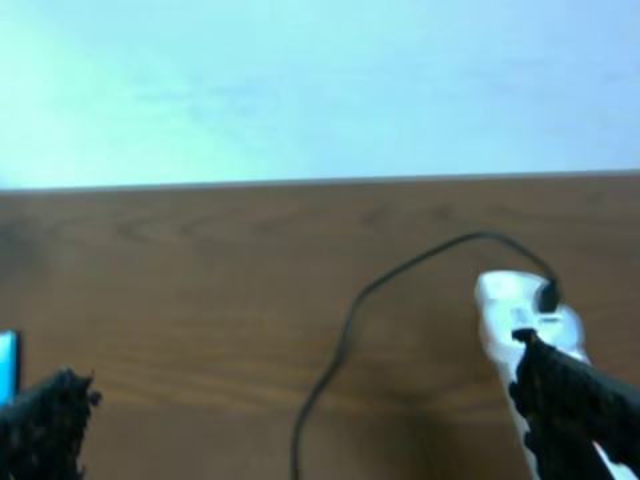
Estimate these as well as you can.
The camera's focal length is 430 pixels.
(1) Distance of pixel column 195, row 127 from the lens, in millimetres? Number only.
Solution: 582
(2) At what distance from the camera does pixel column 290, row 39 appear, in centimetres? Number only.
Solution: 50.5
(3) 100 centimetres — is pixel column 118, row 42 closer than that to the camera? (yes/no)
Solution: yes
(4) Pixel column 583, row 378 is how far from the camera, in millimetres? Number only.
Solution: 80
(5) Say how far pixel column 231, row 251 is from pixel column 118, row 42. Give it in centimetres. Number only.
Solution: 29.3
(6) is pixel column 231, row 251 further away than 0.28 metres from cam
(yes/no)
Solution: yes
